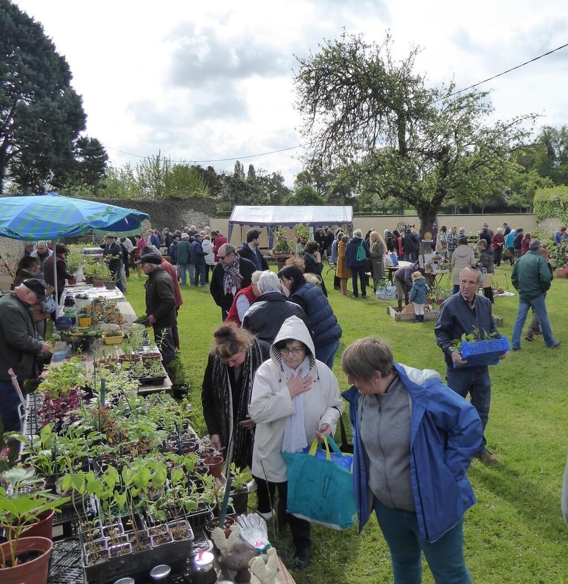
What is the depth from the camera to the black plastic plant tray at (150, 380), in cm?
451.2
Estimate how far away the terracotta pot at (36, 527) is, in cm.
200.4
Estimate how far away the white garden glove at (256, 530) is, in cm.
233.8
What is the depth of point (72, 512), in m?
2.371
